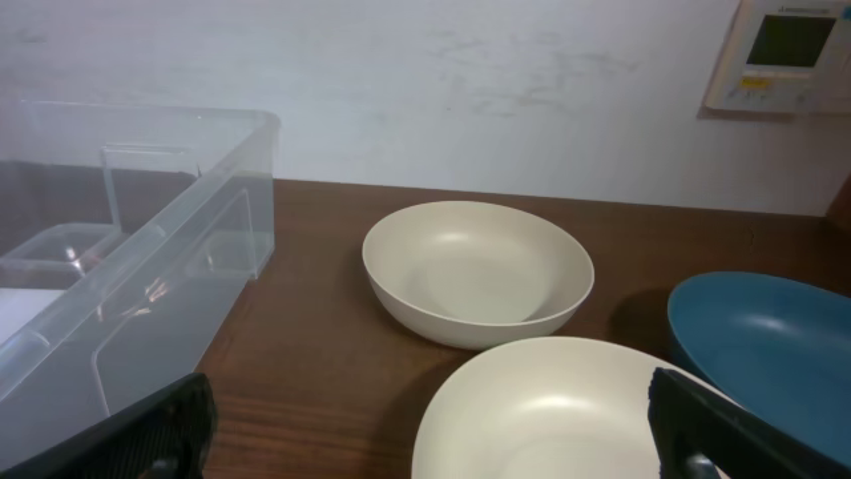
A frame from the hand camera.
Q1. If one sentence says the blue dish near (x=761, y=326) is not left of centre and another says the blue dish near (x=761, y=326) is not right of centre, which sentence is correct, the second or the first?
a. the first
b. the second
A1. a

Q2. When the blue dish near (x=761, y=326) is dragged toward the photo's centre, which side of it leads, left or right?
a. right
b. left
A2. b

